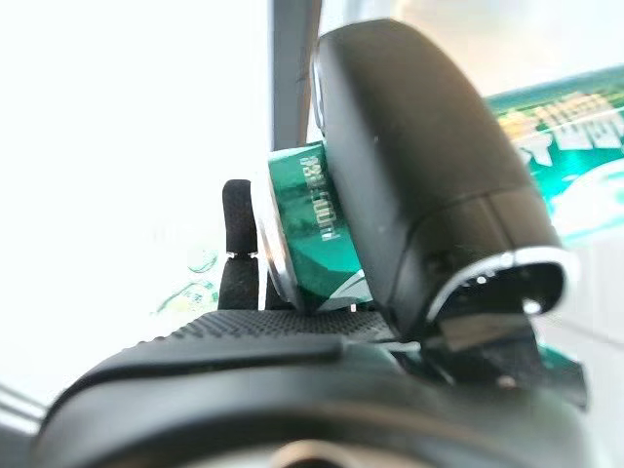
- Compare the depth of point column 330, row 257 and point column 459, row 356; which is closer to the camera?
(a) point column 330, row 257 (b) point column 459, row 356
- b
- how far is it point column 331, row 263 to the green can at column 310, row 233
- 0.4 in
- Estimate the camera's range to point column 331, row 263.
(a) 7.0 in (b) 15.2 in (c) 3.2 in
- c
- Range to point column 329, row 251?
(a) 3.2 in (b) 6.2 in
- a
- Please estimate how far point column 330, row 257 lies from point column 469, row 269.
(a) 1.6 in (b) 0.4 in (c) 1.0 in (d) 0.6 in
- a
